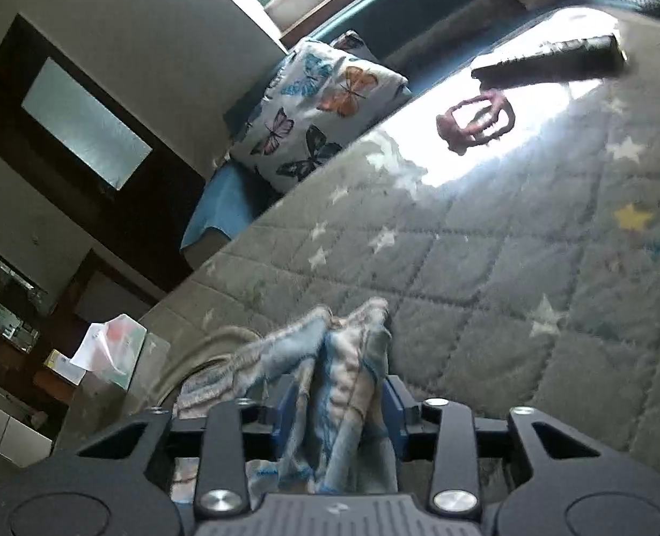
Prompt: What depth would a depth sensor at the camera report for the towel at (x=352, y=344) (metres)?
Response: 0.18 meters

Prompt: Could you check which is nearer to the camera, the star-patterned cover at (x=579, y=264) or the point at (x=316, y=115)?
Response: the star-patterned cover

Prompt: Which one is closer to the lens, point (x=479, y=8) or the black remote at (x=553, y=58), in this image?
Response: the black remote at (x=553, y=58)

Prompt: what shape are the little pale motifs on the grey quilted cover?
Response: five-pointed stars

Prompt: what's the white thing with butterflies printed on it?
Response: It's a cushion resting on the blue seating.

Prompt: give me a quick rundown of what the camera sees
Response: A tilted indoor view over a grey quilted surface, with a bunched-up striped cloth between the gripper jaws. A dark elongated object and a pinkish loop lie farther back, near a bright patch of glare. Behind are blue seating with a patterned cushion, a dark door with a pale panel, and a box with tissue sticking out at the left.

